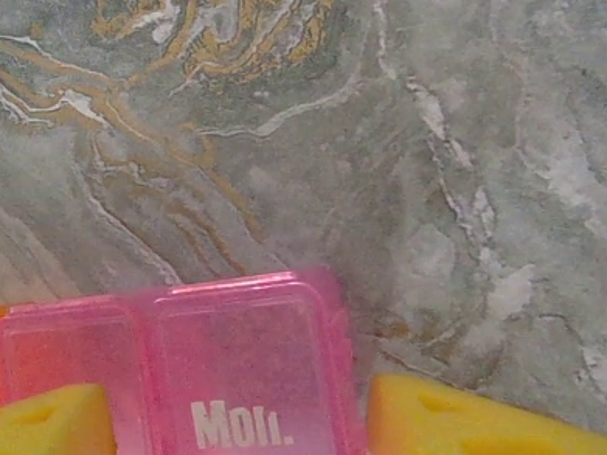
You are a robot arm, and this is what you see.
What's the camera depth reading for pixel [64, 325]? The photo places pixel [64, 325] at a depth of 0.094 m.
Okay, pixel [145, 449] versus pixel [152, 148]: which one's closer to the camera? Of pixel [145, 449] and pixel [152, 148], the lower depth value goes to pixel [145, 449].
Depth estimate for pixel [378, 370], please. Looking through the camera, pixel [378, 370] is about 0.109 m away.
